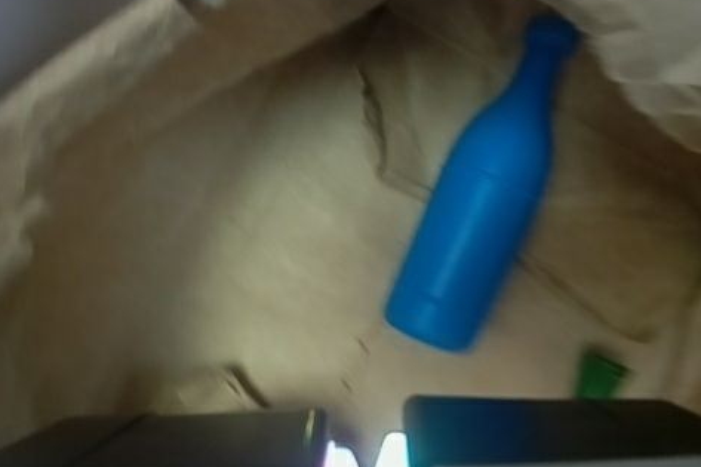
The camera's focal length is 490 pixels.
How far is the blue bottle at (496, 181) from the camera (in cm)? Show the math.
True span ≈ 3.1 cm
Opposite edges: (448, 161), (538, 199)
Apparent span = √((538 − 448)² + (199 − 161)²) = 98 px
Distance = focal length × true span ÷ apparent span = 490 × 3.1 ÷ 98 = 15.5 cm
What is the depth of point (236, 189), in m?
0.181
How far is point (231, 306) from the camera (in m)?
0.189
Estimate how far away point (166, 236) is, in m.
0.177
